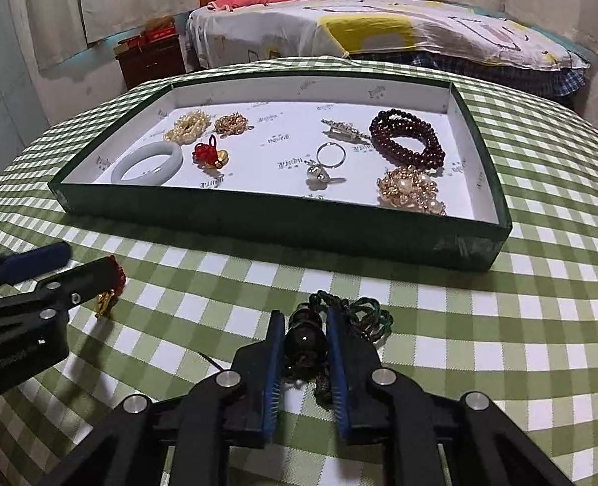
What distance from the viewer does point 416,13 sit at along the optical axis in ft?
2.177

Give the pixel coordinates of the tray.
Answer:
(284, 230)

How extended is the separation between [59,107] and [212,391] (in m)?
2.805

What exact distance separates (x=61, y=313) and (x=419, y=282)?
0.156m

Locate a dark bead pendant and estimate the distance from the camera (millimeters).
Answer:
(306, 341), 108 millimeters

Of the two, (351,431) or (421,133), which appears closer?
(351,431)

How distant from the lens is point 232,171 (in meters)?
0.220

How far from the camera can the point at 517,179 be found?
19.1 centimetres

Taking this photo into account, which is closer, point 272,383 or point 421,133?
point 272,383

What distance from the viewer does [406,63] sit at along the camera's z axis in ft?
1.790

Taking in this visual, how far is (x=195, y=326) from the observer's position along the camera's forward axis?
0.137 metres

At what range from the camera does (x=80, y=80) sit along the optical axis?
5.597ft

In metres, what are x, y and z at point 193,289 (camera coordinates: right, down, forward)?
(-0.055, 0.024, 0.152)

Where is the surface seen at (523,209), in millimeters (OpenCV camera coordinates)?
(154, -24, 168)

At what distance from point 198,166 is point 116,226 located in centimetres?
8.1

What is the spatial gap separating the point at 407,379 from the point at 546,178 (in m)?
0.232

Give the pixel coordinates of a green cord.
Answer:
[364, 315]

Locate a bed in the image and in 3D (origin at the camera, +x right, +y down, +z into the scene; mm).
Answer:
(364, 27), at (125, -419, 479)

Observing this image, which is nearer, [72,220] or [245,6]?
[72,220]

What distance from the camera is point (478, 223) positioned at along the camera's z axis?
0.117 m

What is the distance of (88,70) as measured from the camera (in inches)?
66.46
